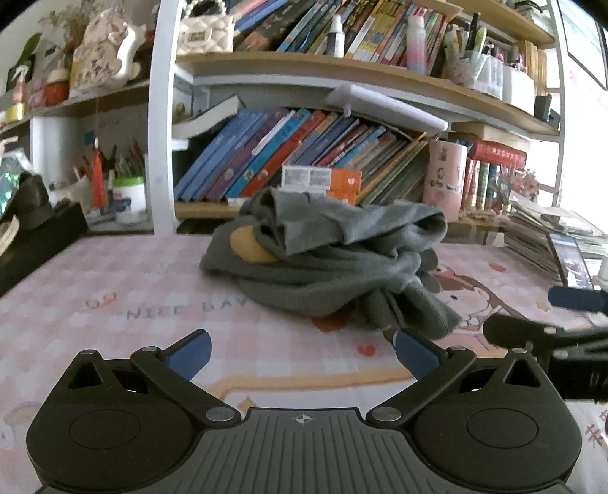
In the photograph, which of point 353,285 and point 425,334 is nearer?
point 425,334

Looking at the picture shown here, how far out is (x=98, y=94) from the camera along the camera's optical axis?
15.41 inches

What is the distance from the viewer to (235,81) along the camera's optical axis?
0.493 m

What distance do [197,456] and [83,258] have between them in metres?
0.465

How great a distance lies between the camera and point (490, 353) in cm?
21.9

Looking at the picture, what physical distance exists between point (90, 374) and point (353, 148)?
1.810 ft

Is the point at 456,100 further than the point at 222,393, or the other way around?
the point at 456,100

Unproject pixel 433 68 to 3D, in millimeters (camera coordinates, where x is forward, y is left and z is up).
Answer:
(482, -291, 439)

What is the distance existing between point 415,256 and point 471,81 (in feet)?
1.416

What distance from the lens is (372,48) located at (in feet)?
1.460

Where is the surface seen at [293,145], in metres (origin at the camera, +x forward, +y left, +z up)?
(0.517, 0.022, 0.226)

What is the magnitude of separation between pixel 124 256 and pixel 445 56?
0.767 meters

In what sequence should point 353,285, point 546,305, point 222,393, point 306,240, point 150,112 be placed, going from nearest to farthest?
point 222,393
point 353,285
point 306,240
point 546,305
point 150,112

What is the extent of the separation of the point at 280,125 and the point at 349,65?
176mm

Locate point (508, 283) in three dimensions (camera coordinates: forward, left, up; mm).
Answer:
(365, -324, -33)

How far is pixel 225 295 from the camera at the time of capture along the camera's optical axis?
0.984ft

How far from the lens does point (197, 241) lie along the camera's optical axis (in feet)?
1.470

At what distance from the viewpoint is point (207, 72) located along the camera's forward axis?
0.450m

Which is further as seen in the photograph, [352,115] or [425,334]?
[352,115]

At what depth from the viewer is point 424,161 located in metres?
0.546

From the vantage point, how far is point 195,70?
0.428 metres

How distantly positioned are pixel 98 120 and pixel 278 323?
839mm

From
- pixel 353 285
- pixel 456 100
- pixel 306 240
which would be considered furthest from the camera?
pixel 456 100
